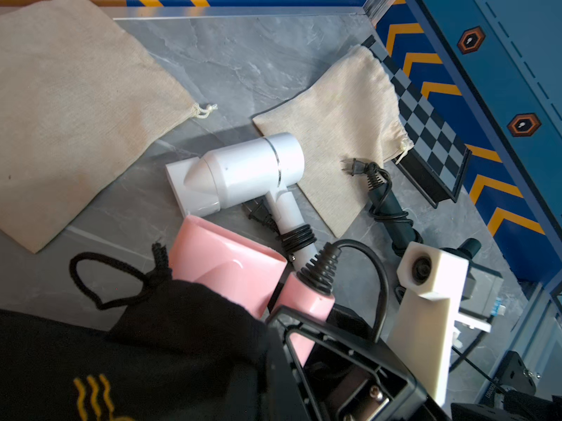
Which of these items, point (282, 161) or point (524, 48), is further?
point (524, 48)

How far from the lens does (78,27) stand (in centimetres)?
27.0

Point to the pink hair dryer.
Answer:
(228, 266)

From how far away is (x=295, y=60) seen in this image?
435 millimetres

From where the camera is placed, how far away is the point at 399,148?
0.412 meters

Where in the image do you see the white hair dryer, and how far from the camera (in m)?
[249, 171], 0.261 m

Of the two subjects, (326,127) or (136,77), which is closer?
(136,77)

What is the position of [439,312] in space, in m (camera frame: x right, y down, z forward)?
(0.103, 0.063, 0.165)

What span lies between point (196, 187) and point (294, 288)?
152 mm

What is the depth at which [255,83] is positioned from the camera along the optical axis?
380 millimetres

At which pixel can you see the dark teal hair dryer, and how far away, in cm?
(393,211), 37.3 cm

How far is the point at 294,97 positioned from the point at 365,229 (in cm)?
24.1

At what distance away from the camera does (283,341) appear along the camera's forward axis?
13.7cm

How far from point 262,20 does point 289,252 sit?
0.404 meters

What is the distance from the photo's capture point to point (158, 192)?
27.0cm

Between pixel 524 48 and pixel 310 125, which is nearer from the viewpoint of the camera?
pixel 310 125

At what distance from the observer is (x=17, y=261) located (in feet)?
0.651

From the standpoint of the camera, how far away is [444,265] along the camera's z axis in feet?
0.529

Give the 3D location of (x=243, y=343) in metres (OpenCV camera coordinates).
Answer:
(-0.014, 0.044, 0.083)

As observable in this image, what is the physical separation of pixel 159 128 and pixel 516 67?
66.8cm
